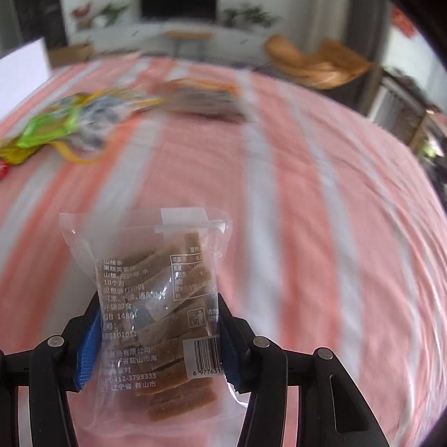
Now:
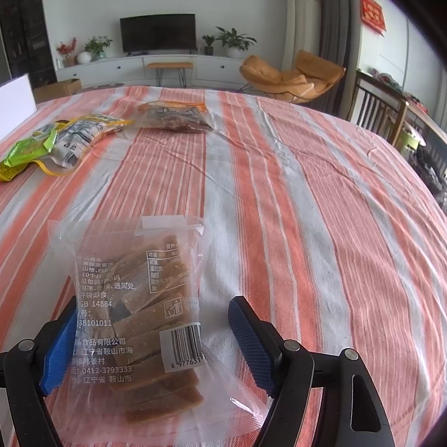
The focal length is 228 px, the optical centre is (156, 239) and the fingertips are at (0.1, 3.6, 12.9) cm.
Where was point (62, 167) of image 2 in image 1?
[83, 151]
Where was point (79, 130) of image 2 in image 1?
[102, 107]
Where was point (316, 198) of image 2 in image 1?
[348, 216]
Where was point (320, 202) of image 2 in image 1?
[352, 221]
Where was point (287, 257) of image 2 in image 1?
[318, 280]
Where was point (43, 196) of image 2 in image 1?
[62, 185]
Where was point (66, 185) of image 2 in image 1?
[89, 173]
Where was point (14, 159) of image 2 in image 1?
[29, 140]
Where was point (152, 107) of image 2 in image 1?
[183, 86]
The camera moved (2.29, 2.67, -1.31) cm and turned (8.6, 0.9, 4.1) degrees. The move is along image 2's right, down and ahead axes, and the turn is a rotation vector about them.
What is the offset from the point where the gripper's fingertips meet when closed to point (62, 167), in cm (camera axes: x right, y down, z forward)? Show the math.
Same point in image 1: (83, 151)
Lens distortion: significant, but it mostly cancels in the depth
Without the rotation = (83, 151) rotated by (-8.6, -0.9, -4.1) degrees = (78, 193)
Disparity in y = 193 - 167 = 26 px
Pixels from centre = 193 - 239 = -46 px
Depth = (focal length × move down - pixels from centre × move ahead) / disparity = (228 × 2.67 - (-46) × (-1.31)) / 26 = (608.76 - 60.26) / 26 = 548.5 / 26 = 21.1 cm
Right of the camera ≈ -9.6 cm
Down from the camera ≈ -7.4 cm
Offset = (right, down, depth) - fingertips = (-9.6, -7.4, 21.1) - (0.1, 3.6, 12.9) = (-9.7, -11.0, 8.2) cm
Between the fingers? no
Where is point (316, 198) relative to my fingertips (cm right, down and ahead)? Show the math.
Same point in image 1: (348, 216)
Lens distortion: too large to triangulate
Depth by eye ≈ 17.3 cm
Right of the camera ≈ 15.1 cm
Down from the camera ≈ -3.8 cm
Offset = (right, down, depth) - fingertips = (15.1, -3.8, 17.3) - (0.1, 3.6, 12.9) = (15.0, -7.4, 4.4) cm
Between the fingers? no
